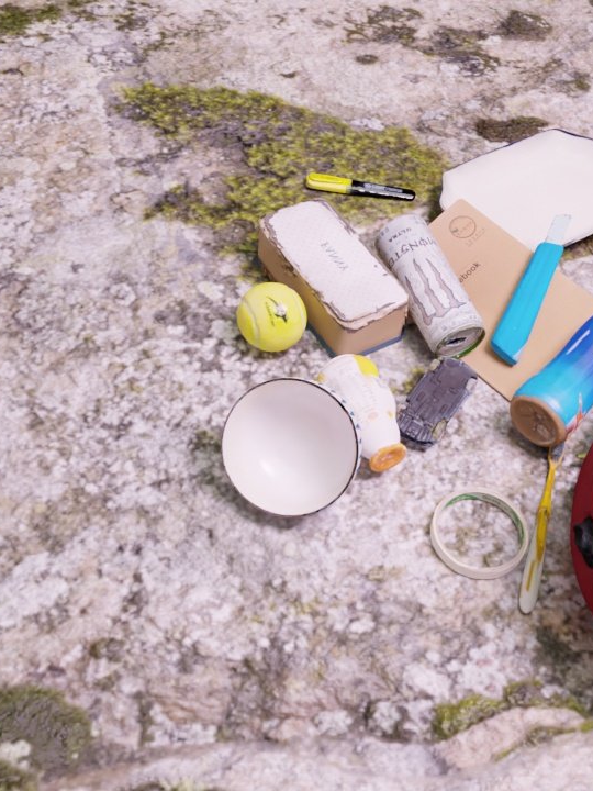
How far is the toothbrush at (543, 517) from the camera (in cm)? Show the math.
Edges: (555, 446), (525, 613)
True span across the view ≈ 15.1 cm
Span in pixels = √((555 − 525)² + (613 − 446)²) = 170 px
Focal length ≈ 1010 px
Distance from the camera = focal length × true span / span in pixels = 1010 × 15.1 / 170 = 89.7 cm
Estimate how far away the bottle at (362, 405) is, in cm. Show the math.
Edges: (335, 357), (397, 464)
True span across the view ≈ 11.1 cm
Span in pixels = √((397 − 335)² + (464 − 357)²) = 124 px
Distance from the camera = focal length × true span / span in pixels = 1010 × 11.1 / 124 = 90.4 cm
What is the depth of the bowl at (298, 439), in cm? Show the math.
Edges: (221, 447), (359, 447)
True span across the view ≈ 11.7 cm
Span in pixels = 359 − 221 = 138 px
Distance from the camera = focal length × true span / span in pixels = 1010 × 11.7 / 138 = 85.6 cm
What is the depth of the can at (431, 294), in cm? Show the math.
Edges: (390, 221), (466, 354)
True span across the view ≈ 15.2 cm
Span in pixels = √((466 − 390)² + (354 − 221)²) = 153 px
Distance from the camera = focal length × true span / span in pixels = 1010 × 15.2 / 153 = 100.3 cm
